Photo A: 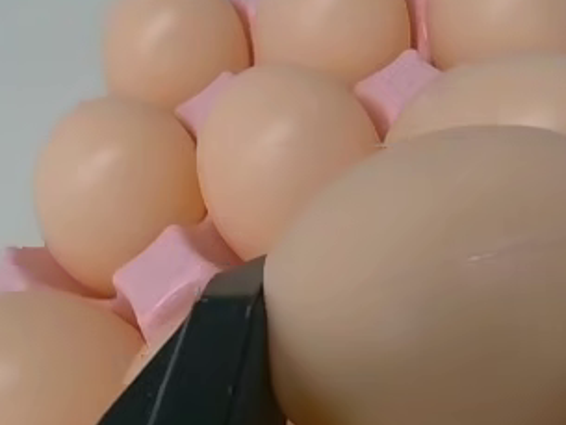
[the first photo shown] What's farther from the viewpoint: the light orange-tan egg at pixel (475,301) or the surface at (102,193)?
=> That's the surface at (102,193).
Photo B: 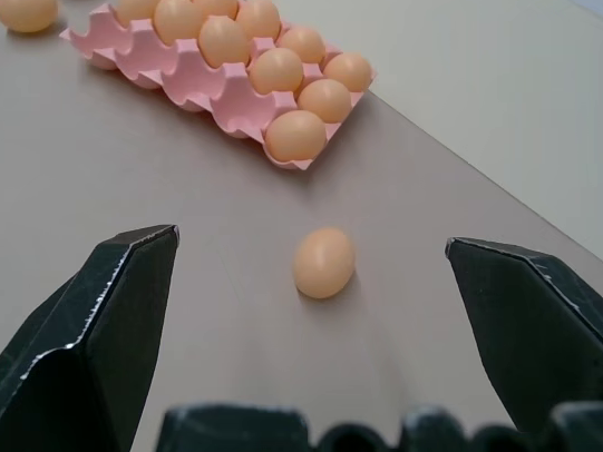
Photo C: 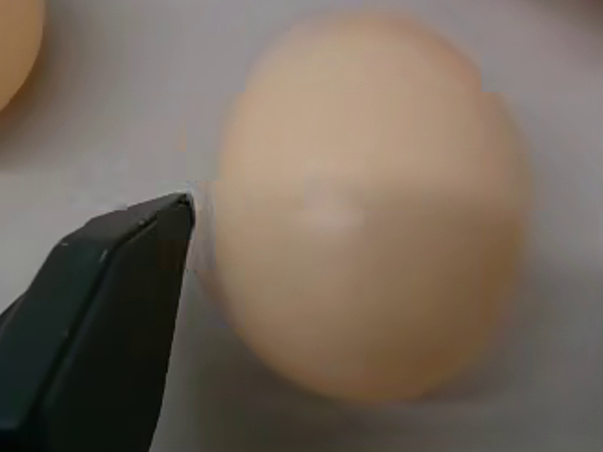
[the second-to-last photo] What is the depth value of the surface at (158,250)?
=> About 84 millimetres from the camera.
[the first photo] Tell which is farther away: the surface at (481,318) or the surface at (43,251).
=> The surface at (43,251), I'd say.
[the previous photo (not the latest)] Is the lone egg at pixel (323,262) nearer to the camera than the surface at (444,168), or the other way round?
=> The lone egg at pixel (323,262) is closest.
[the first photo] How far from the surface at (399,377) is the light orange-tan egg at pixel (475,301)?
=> approx 11 millimetres
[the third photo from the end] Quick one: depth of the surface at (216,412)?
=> I'd estimate 67 millimetres.
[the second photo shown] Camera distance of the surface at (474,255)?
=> 93 millimetres, roughly.
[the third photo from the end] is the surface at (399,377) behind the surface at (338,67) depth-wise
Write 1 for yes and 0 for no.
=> 0
